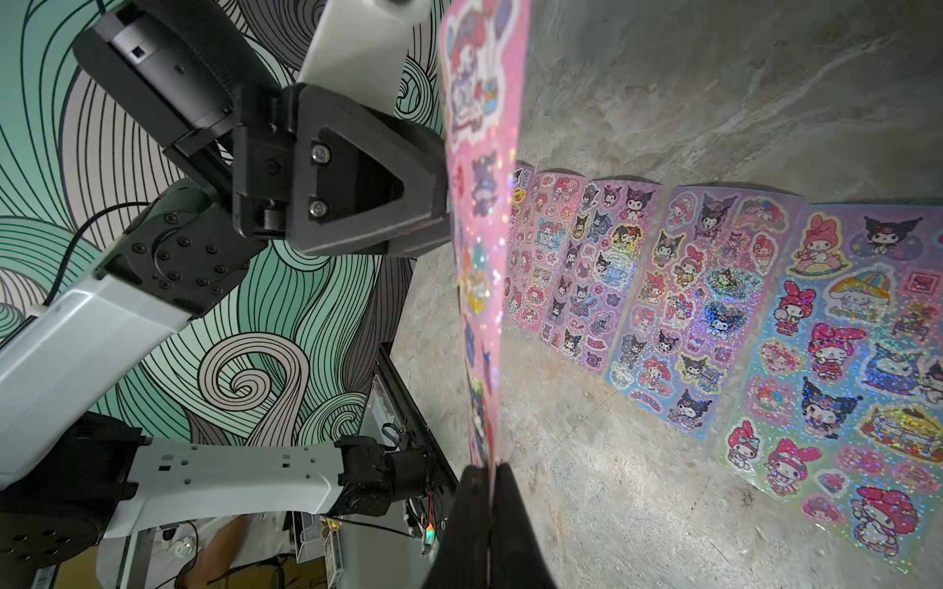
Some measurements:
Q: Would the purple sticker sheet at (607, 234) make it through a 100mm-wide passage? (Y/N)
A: Y
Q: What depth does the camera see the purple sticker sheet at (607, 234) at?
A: 12.3in
